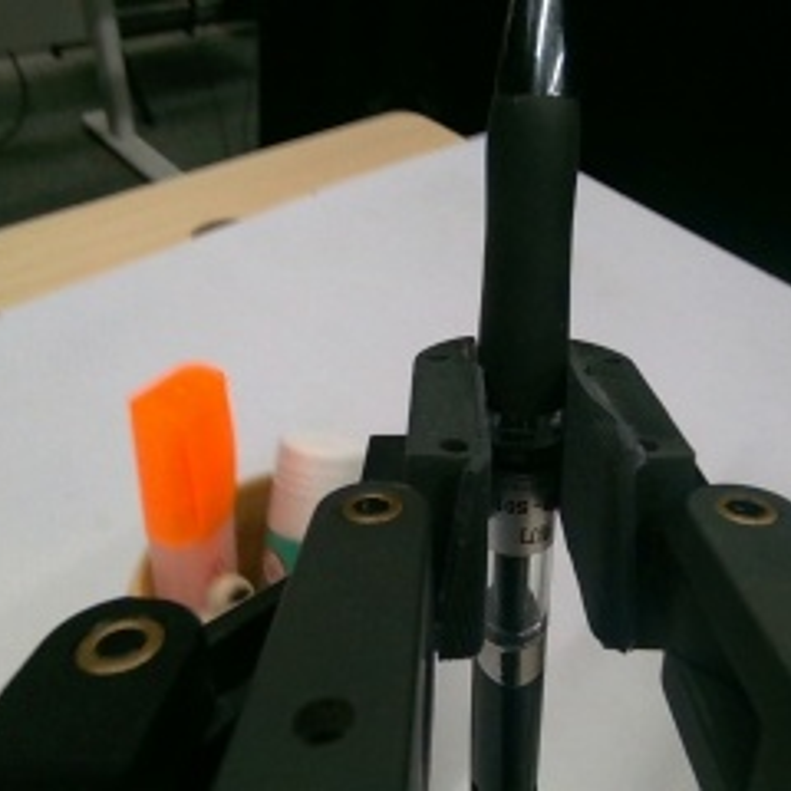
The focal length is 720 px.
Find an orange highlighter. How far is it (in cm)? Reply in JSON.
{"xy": [182, 453], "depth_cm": 16.1}
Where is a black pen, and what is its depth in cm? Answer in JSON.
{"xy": [525, 281], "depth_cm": 9.7}
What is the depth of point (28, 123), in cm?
166.2
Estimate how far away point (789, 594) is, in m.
0.061
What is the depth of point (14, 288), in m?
0.394
